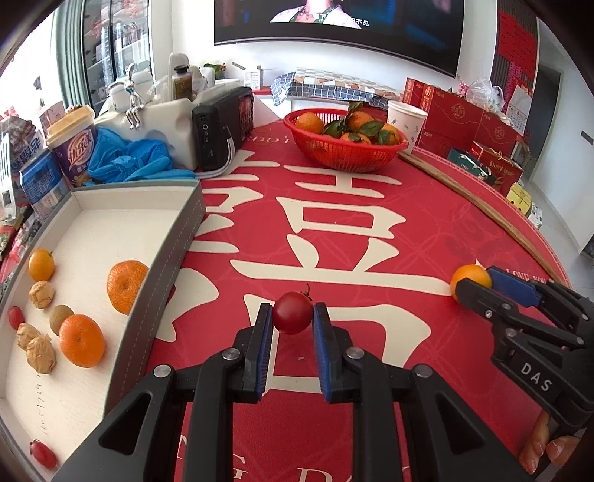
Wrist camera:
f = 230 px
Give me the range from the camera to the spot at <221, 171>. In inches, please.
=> ~9.6 in
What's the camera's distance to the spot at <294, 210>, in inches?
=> ~8.3 in
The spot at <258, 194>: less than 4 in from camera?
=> no
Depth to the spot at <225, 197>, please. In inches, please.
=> ~8.8 in
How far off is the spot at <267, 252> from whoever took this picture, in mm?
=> ~177 mm
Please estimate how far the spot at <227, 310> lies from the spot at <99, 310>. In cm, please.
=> ~10.8 cm
